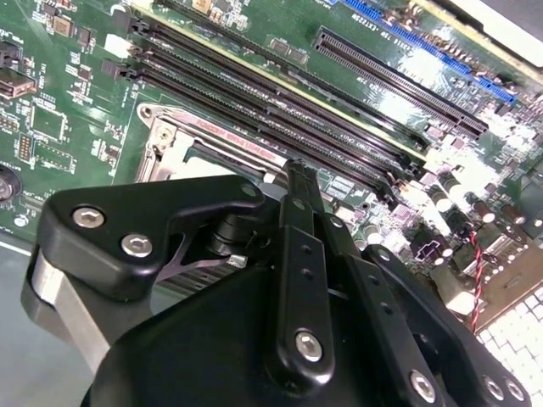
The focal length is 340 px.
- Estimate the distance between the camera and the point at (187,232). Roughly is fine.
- 10 centimeters
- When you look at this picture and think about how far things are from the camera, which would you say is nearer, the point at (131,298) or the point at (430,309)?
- the point at (131,298)
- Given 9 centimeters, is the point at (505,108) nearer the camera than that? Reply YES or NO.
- NO
